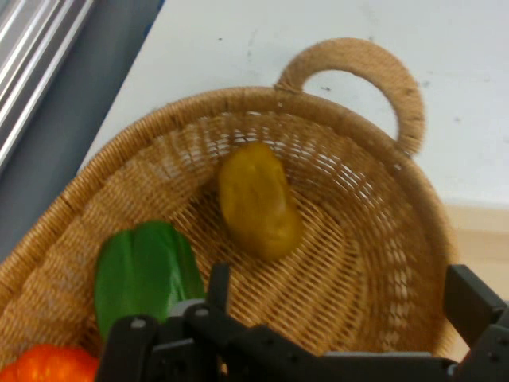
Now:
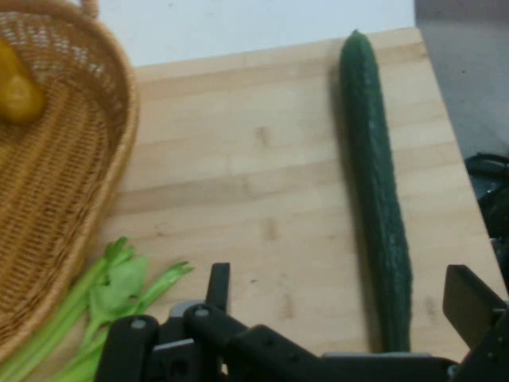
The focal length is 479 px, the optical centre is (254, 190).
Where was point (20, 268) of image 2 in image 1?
out of view
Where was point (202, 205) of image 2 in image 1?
out of view
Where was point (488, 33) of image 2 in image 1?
out of view
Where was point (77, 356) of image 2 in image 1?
out of view
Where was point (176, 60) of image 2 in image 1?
[460, 197]
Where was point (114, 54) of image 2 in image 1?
[429, 212]
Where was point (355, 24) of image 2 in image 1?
out of view
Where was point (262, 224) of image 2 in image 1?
out of view
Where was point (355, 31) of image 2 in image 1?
out of view
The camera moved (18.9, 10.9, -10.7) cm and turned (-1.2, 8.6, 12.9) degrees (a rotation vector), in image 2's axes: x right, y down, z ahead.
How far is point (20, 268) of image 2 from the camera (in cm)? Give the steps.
In image 1: out of view, so can't triangulate
Depth ≈ 43.5 cm
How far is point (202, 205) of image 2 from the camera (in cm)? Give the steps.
In image 1: out of view, so can't triangulate
Depth ≈ 45.9 cm
